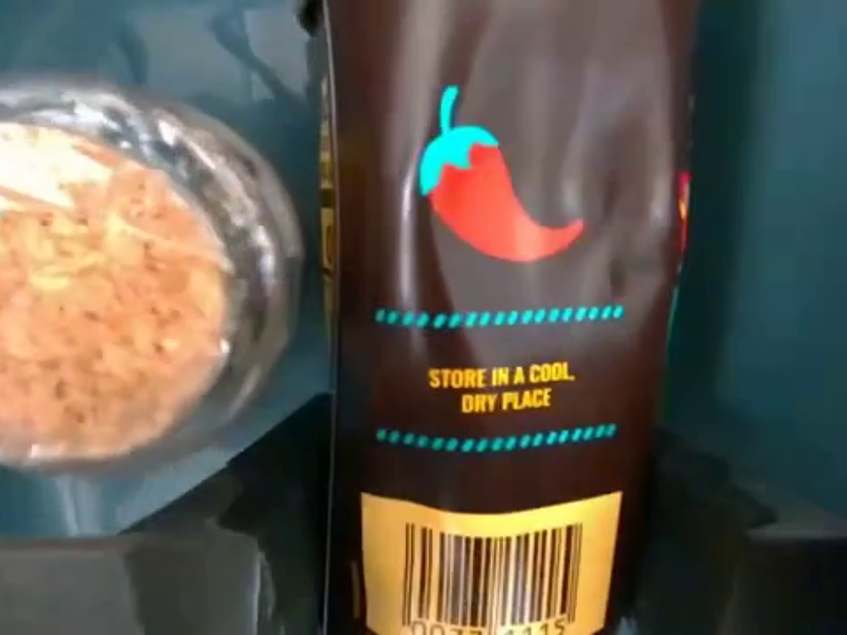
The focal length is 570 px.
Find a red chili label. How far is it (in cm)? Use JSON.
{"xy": [491, 203], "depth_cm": 6.4}
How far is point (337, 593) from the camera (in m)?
0.079
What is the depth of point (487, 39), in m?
0.060
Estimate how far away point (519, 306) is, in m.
0.066
